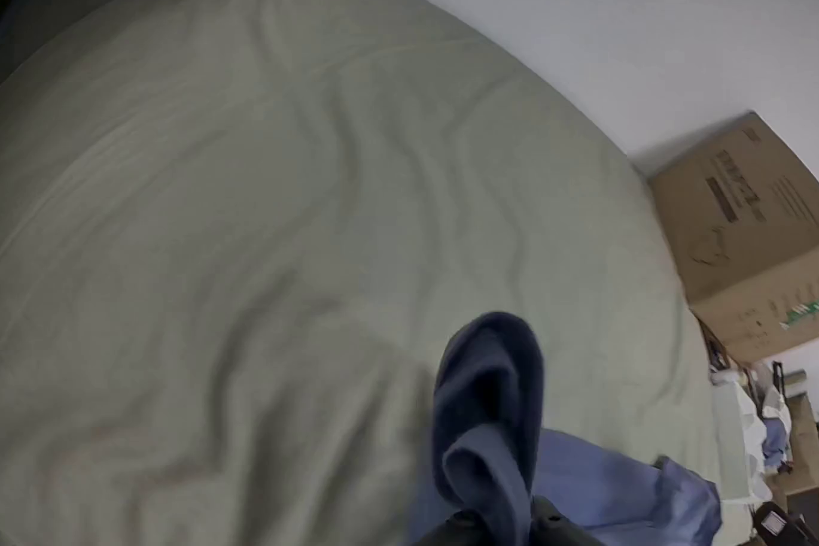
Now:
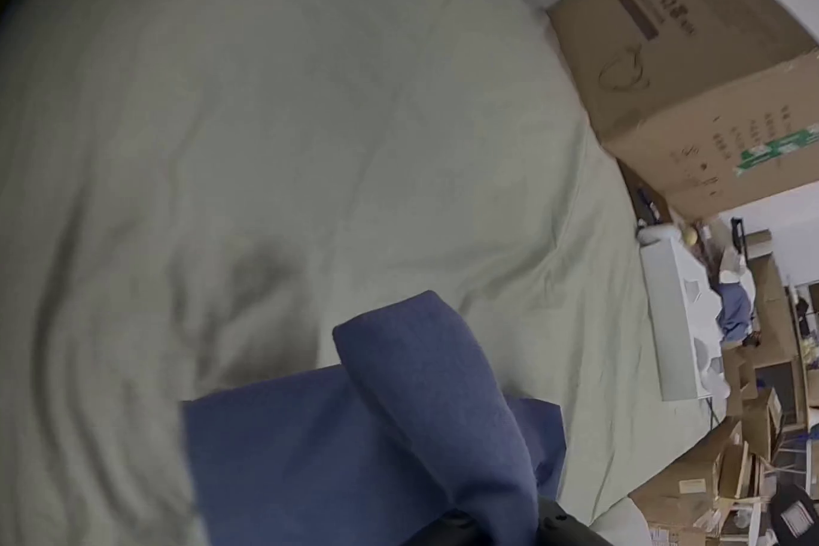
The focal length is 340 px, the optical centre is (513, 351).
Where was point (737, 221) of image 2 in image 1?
[777, 364]
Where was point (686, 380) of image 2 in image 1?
[741, 483]
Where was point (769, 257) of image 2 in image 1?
[804, 395]
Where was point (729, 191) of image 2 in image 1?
[775, 341]
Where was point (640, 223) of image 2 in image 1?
[712, 367]
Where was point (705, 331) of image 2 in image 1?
[755, 450]
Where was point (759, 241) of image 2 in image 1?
[795, 381]
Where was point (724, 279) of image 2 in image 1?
[767, 413]
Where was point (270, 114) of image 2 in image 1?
[551, 265]
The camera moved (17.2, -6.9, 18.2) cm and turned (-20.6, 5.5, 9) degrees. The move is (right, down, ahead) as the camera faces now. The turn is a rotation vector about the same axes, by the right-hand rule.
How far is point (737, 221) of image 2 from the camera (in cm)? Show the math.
Same point in image 1: (777, 364)
Lens distortion: too large to triangulate
Depth by eye ≈ 123.1 cm
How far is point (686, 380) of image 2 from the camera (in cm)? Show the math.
Same point in image 1: (741, 483)
Lens distortion: too large to triangulate
Depth by eye ≈ 50.5 cm
